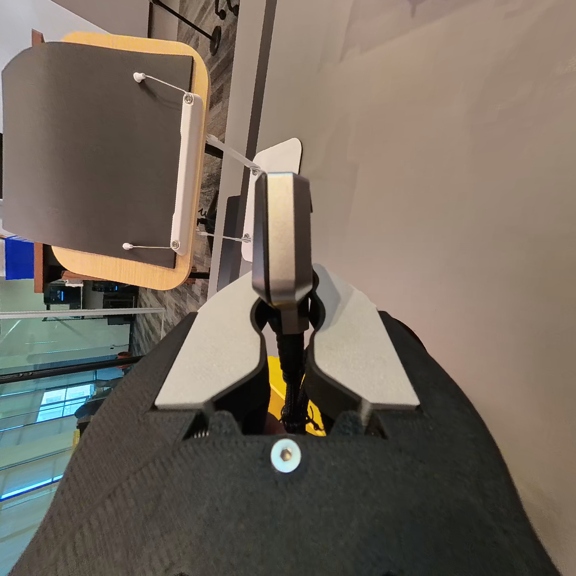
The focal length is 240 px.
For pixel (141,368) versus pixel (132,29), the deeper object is pixel (132,29).
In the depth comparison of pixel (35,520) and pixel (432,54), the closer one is pixel (432,54).
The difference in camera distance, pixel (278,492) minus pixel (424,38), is -8.4 inches.
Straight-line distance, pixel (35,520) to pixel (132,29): 307.4 inches.
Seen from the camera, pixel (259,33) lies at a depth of 20.6 inches.
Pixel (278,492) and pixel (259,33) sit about 30.0 inches from each other.
